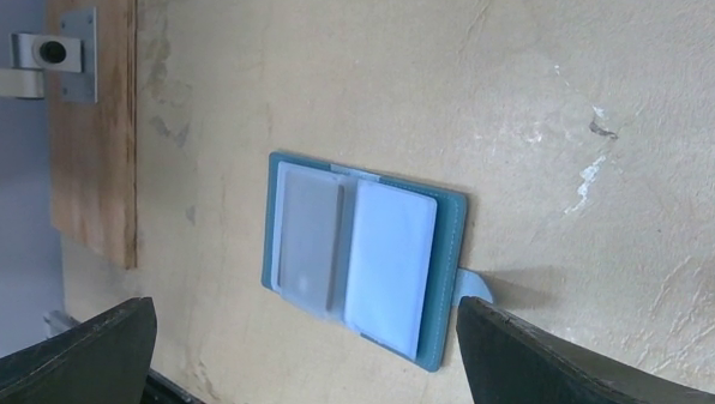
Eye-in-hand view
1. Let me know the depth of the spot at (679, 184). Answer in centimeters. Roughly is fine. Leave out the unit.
22
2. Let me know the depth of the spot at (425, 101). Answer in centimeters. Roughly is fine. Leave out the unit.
30
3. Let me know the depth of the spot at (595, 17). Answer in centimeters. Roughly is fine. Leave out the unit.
24
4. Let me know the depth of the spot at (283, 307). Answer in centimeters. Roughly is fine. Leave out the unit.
39
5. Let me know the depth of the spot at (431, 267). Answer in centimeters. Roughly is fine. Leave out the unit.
29
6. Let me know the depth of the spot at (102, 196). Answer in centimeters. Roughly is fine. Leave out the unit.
55
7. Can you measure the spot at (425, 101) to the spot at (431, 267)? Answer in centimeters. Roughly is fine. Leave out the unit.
9
